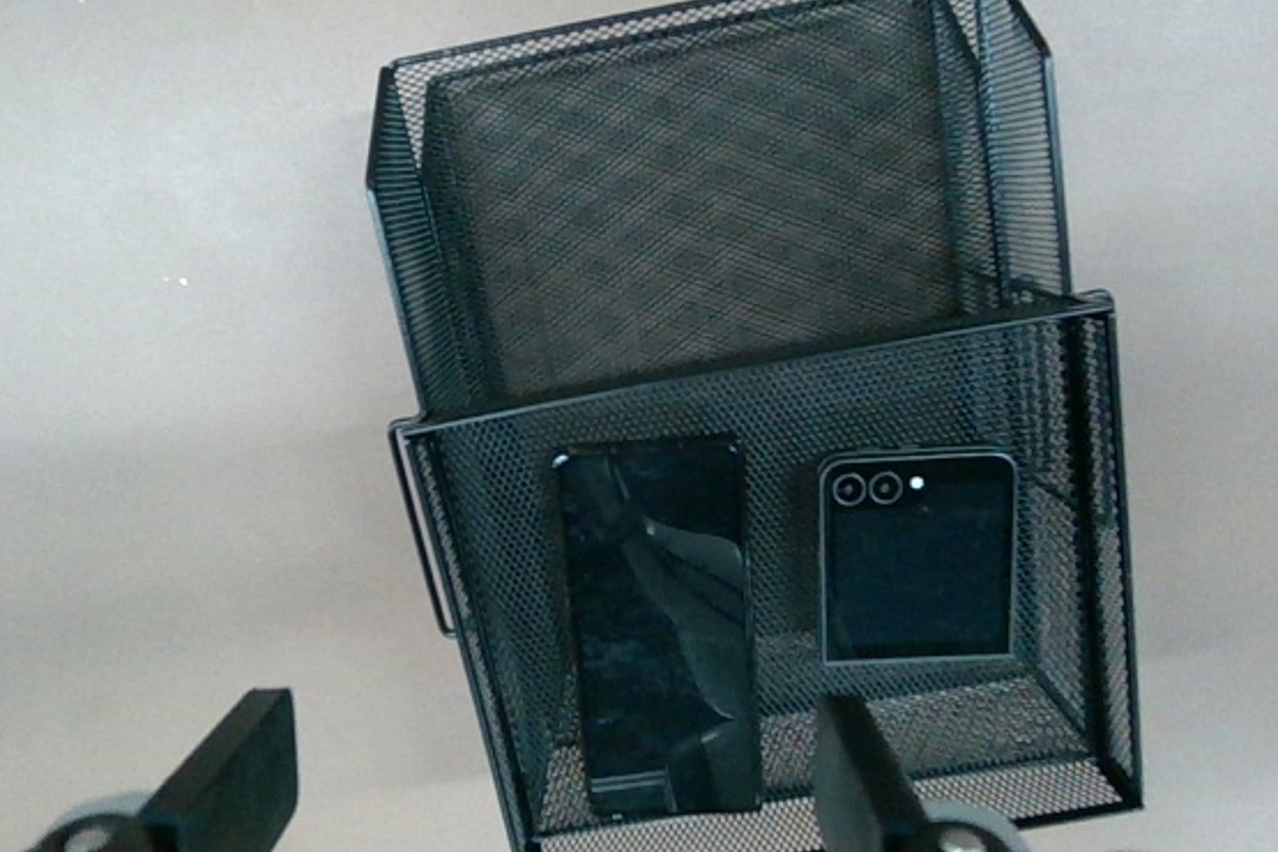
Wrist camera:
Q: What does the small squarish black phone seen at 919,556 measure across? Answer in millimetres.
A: ~70 mm
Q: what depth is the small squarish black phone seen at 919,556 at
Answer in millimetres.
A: ~328 mm
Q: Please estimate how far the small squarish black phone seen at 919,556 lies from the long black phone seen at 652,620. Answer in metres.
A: ~0.102 m
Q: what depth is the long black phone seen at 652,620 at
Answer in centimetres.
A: ~33.8 cm
